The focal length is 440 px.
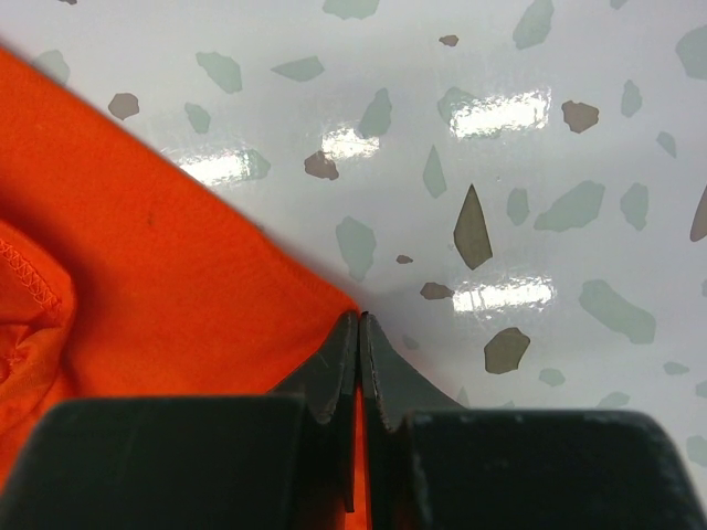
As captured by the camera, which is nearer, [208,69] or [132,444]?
[132,444]

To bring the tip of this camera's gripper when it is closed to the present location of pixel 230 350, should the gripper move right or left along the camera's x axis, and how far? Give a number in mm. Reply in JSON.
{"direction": "left", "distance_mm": 46}

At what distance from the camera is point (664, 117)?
4.94 inches

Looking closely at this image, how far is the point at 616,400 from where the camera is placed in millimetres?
155

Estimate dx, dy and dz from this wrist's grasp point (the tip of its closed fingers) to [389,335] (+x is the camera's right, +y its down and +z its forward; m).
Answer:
(0.011, 0.004, 0.004)

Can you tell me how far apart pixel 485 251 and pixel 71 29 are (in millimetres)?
145

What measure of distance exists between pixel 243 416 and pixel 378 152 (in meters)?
0.11

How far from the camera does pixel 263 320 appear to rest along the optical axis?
152mm

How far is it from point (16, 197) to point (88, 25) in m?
0.06

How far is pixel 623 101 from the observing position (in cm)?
12.5

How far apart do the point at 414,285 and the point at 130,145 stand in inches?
4.05

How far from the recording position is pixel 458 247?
14.2cm

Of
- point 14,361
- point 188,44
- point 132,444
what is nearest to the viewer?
point 132,444

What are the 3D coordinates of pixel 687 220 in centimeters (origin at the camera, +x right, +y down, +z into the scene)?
(10.1, -1.6, 13.4)

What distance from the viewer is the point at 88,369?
0.16 meters

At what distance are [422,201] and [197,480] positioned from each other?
118 mm

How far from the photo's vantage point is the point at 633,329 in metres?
0.15

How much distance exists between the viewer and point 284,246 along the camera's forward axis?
0.15m

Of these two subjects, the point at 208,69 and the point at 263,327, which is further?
the point at 263,327

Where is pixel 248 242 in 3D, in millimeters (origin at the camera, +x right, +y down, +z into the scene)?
(-38, -10, 145)

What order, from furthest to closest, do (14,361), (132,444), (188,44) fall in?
(14,361) → (188,44) → (132,444)

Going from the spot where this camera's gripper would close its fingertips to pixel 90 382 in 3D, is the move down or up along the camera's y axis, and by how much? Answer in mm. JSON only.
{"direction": "down", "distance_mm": 24}

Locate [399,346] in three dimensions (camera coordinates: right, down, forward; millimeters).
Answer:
(13, 26, 155)

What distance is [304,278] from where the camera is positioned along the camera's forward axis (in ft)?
0.48

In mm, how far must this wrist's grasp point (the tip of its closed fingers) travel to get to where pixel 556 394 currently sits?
76

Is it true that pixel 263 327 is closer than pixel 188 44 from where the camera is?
No

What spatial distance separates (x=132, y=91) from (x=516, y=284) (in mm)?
138
